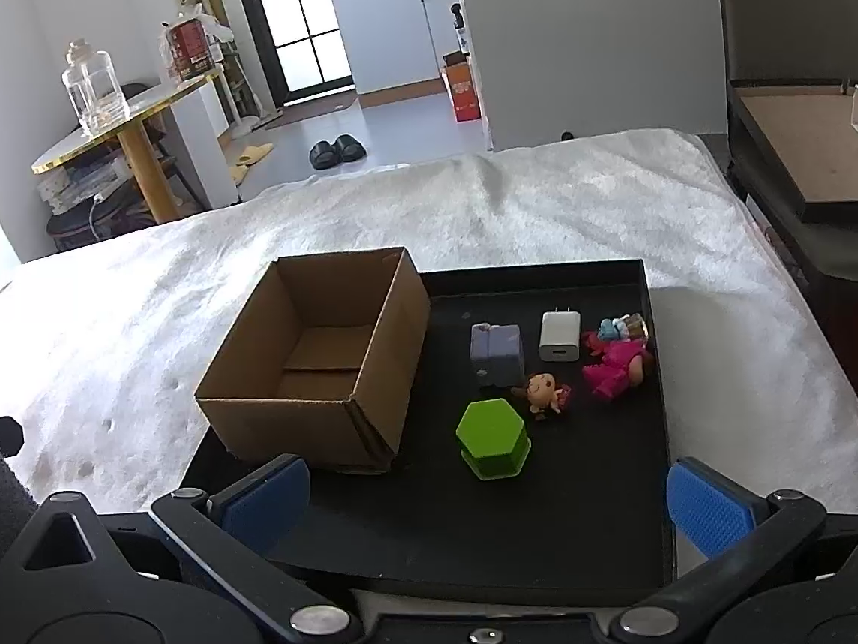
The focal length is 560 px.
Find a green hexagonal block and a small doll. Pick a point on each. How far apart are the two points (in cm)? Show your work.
Green hexagonal block: pixel (493, 438), depth ≈ 38.9 cm
Small doll: pixel (544, 394), depth ≈ 44.0 cm
Offset across the image ≈ 4.7 cm
Depth offset = 44.0 - 38.9 = 5.1 cm
Total distance = sqrt(offset across the image^2 + depth offset^2) = sqrt(4.7^2 + 5.1^2) = 6.9 cm
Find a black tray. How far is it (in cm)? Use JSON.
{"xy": [577, 530], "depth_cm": 36.6}
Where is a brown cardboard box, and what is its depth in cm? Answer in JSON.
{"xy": [310, 374], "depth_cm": 52.8}
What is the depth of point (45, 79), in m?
1.40
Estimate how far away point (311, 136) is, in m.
2.67
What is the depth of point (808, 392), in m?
0.40
